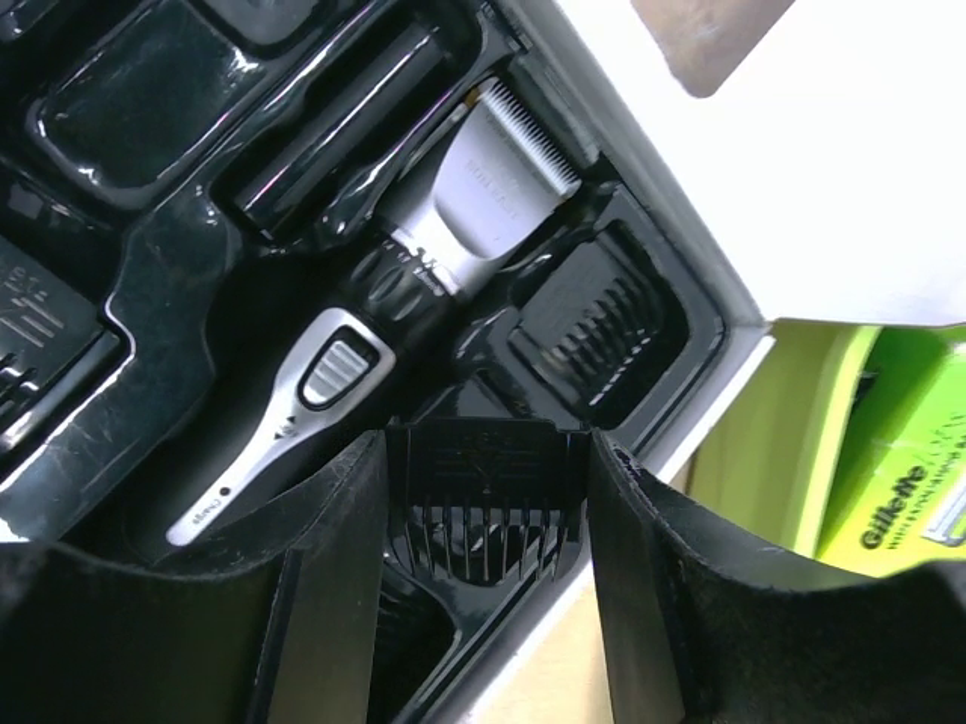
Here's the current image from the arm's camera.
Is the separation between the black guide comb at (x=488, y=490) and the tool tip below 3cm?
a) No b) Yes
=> b
